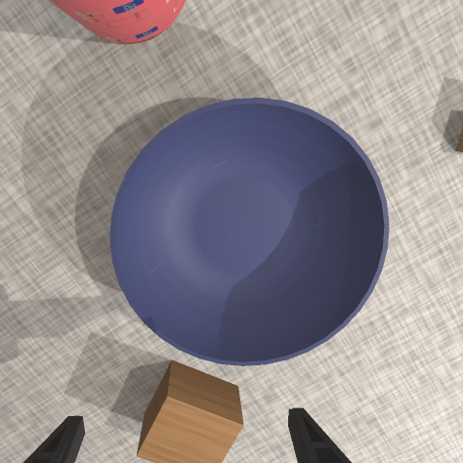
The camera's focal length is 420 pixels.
Prompt: sideways and vertical correction to aim the gripper at the point at [59, 148] (inches)? Answer in a sentence.
Response: To aim the arm at the point at [59, 148], jog it 3 in to the left and 4 in up.

Prompt: how far is the point at [116, 231] off the gripper line vertically in the hand cam
In inches, please. Answer in a sentence.
Response: The end-effector-frame vertical offset from the gripper line to the point at [116, 231] comes out to 2 in up.

Prompt: Is the bowl at [249, 231] less than 10 in from the gripper's fingertips? Answer yes or no.
Response: yes

Prompt: Left or right of the claw is the point at [116, 231]? Answer in a sentence.
Response: To center on the point at [116, 231], the arm must translate left.

Prompt: Check whether the block at [190, 420] sits less than 4 in away from the jaw tips. Answer yes or no.
Response: no

Prompt: Advance the TCP 4 in along its approach direction: would it remain short of the point at [59, 148]? Answer yes or no.
Response: yes

Prompt: Where along the depth axis is the point at [116, 231], counting from the camera (inches)? Answer in a sentence.
Response: From where the picture was taken, the point at [116, 231] is about 9 in away.

